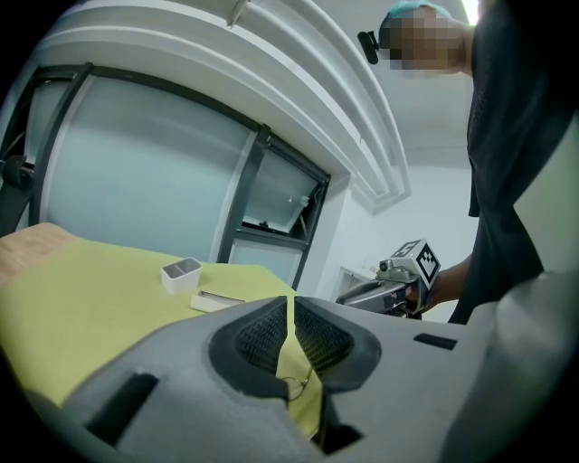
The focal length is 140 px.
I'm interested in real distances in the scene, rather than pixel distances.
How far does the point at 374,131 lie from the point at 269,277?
1.403 meters

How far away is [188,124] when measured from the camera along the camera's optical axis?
27.12 inches

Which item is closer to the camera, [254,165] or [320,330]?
[320,330]

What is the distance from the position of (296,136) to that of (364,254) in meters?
1.866

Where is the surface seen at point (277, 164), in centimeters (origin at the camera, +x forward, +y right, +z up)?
(126.8, -11.6, 65.0)

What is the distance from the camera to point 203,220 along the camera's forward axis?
0.927 metres

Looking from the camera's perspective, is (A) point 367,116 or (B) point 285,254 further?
(B) point 285,254

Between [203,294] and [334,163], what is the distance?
142.6cm

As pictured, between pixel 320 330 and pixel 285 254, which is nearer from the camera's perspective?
pixel 320 330

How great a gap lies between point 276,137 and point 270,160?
8.93 inches

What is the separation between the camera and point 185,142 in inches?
28.36

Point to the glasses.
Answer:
(294,386)

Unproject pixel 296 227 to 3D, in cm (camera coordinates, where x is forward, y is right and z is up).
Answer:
(172.1, 9.2, 3.0)

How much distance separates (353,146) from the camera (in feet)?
3.766

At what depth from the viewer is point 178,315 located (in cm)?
27.0

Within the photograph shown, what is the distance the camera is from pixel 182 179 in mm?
775

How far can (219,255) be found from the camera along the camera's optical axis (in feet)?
3.170

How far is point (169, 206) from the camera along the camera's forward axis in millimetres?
761
